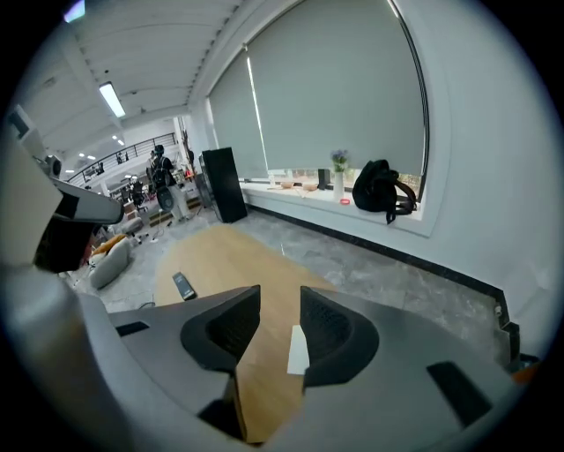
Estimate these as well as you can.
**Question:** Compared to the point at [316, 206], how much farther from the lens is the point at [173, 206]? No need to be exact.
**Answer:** by 1.0 metres

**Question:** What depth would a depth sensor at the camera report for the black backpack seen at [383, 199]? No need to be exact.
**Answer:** Close to 0.7 metres.

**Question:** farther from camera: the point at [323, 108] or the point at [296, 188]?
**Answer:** I think the point at [296, 188].

